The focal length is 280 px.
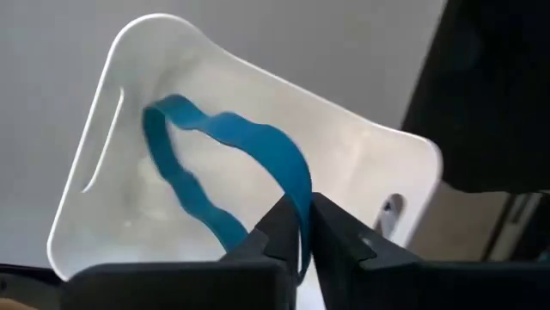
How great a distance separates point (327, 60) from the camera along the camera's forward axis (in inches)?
8.82

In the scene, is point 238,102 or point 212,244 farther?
point 212,244

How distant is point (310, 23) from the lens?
0.700 ft

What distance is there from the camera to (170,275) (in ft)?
0.115

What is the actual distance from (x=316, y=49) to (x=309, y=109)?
4.7cm

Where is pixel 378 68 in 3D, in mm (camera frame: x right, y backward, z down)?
(86, -237, -76)

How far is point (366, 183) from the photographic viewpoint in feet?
0.758

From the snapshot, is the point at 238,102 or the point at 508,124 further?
the point at 508,124

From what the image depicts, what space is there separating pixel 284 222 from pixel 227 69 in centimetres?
15.7

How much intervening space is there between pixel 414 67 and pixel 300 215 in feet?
0.720

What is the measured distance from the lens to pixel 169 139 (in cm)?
20.7

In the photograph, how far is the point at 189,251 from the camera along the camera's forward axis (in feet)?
0.750

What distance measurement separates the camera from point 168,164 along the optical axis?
211 mm

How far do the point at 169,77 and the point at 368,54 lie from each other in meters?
0.159

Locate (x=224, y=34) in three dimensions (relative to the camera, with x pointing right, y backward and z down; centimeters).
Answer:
(-3.8, -20.0, -8.9)

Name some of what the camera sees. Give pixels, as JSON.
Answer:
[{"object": "blue rubber band", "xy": [225, 137]}]

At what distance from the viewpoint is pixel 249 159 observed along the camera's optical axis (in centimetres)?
22.2

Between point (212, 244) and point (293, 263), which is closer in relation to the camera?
point (293, 263)
